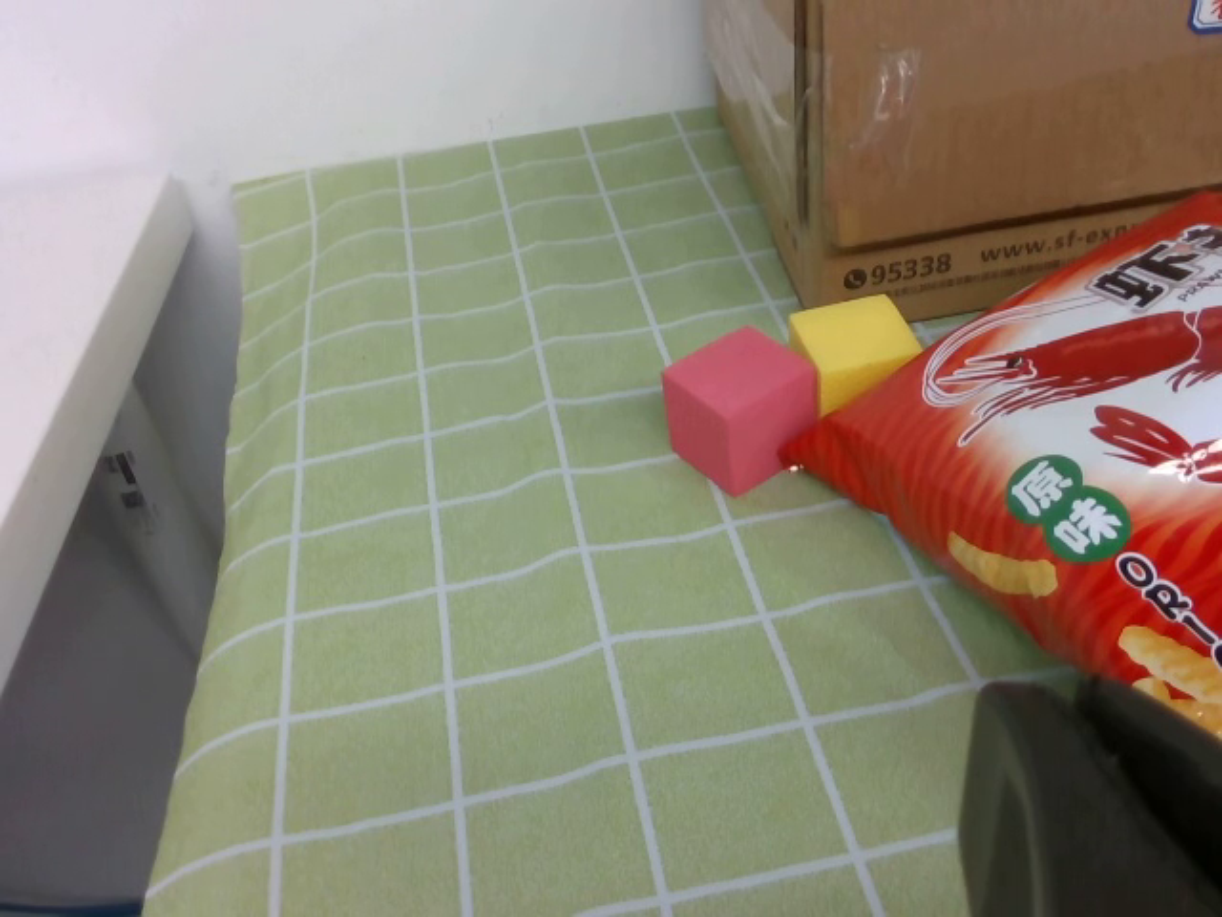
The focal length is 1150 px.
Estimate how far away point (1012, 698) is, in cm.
10.6
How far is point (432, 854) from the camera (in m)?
0.303
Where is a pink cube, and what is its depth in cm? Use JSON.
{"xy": [736, 402], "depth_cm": 37.5}
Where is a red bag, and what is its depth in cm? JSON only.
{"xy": [1070, 440], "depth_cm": 30.1}
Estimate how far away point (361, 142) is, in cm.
63.0
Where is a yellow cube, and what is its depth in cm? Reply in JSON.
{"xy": [854, 348], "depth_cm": 38.8}
